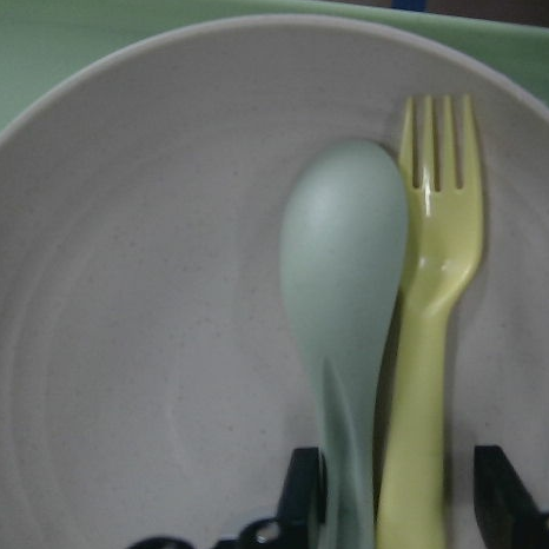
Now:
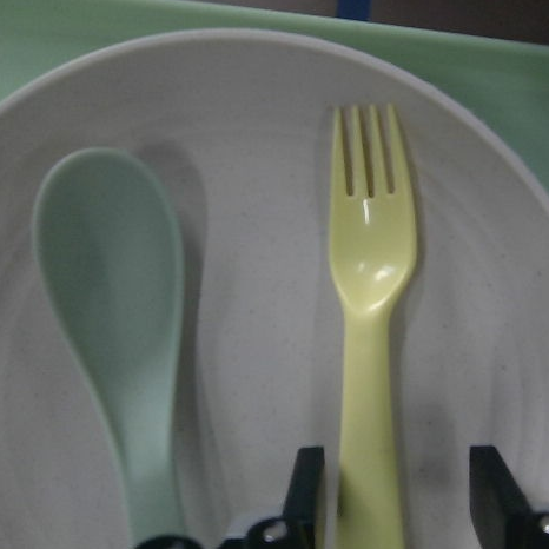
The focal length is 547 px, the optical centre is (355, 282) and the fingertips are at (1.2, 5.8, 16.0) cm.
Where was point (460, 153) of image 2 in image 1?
[530, 147]
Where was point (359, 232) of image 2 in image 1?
[423, 227]
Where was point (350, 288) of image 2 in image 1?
[409, 284]
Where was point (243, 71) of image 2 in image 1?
[304, 60]
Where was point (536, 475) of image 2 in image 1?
out of view
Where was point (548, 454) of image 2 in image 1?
out of view
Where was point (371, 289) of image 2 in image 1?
[431, 286]
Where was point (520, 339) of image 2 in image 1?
out of view
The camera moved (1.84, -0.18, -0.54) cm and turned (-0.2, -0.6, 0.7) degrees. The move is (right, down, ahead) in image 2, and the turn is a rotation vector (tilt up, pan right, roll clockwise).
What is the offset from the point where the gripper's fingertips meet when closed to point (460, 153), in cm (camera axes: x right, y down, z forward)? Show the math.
Match in image 1: (530, 147)
Lens distortion: small
Without the rotation = (530, 147) rotated by (0.2, 0.6, -0.7) degrees = (535, 142)
Parallax in x = 535 - 460 = 75 px
Pixels from centre = 535 - 355 = 180 px
Depth = (focal length × move right - pixels from centre × move ahead) / parallax = (547 × 1.84 - 180 × (-0.54)) / 75 = (1006.48 - (-97.2)) / 75 = 1103.68 / 75 = 14.7 cm
Right of the camera = (x - centre x) × depth / focal length = (460 - 355) × 14.7 / 547 = 2.8 cm
Down from the camera = (y - centre y) × depth / focal length = (153 - 282) × 14.7 / 547 = -3.5 cm
From the fingertips = (right, down, depth) - fingertips = (2.8, -3.5, 14.7) - (1.2, 5.8, 16.0) = (1.6, -9.3, -1.3) cm
Is that point where the fingertips would close? no
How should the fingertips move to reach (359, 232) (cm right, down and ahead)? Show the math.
Match in image 1: (423, 227)
Lens distortion: small
Without the rotation = (423, 227) rotated by (0.2, 0.6, -0.7) degrees = (428, 224)
Parallax in x = 428 - 359 = 69 px
Pixels from centre = 428 - 355 = 73 px
Depth = (focal length × move right - pixels from centre × move ahead) / parallax = (547 × 1.84 - 73 × (-0.54)) / 69 = (1006.48 - (-39.42)) / 69 = 1045.9 / 69 = 15.2 cm
Right of the camera = (x - centre x) × depth / focal length = (359 - 355) × 15.2 / 547 = 0.1 cm
Down from the camera = (y - centre y) × depth / focal length = (232 - 282) × 15.2 / 547 = -1.4 cm
From the fingertips = (right, down, depth) - fingertips = (0.1, -1.4, 15.2) - (1.2, 5.8, 16.0) = (-1.1, -7.2, -0.8) cm
Is that point where the fingertips would close? no
